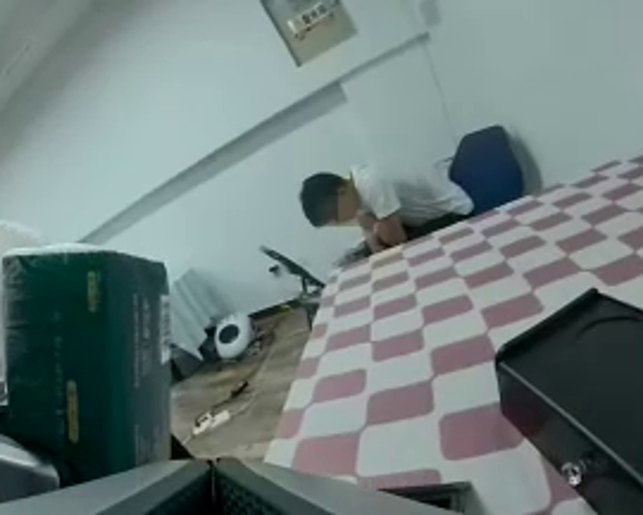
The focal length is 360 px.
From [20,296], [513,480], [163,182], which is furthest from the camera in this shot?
[163,182]

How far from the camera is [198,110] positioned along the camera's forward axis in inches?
99.73

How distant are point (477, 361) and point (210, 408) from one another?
1.976m

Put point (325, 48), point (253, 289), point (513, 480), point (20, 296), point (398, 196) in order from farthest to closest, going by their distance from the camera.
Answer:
point (253, 289) → point (325, 48) → point (398, 196) → point (513, 480) → point (20, 296)

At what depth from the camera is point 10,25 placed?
1916 mm

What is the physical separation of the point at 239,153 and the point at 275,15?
103.4 centimetres

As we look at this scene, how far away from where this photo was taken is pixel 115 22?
2320 millimetres

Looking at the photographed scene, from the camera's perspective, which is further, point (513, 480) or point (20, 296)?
point (513, 480)

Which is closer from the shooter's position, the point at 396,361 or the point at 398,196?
the point at 396,361

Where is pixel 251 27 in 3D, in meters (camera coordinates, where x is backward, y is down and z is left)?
(-2.302, -1.630, 0.414)

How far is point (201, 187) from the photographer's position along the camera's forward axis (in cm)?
279.9

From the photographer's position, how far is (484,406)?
0.383 meters

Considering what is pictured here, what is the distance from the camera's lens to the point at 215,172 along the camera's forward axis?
275.8 cm

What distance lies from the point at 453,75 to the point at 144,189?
2.473 meters

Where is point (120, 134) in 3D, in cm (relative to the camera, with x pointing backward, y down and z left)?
(-263.8, -107.8, 163.6)

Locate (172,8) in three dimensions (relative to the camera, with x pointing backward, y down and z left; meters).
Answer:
(-2.279, -1.918, 1.005)

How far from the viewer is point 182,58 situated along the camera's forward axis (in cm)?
240.4

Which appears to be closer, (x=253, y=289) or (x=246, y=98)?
(x=246, y=98)

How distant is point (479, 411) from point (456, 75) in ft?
7.461

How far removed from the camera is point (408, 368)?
0.506 metres

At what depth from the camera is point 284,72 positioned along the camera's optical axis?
239.5cm

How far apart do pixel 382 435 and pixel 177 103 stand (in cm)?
279.6

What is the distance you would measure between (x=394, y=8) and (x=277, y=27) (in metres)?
0.781
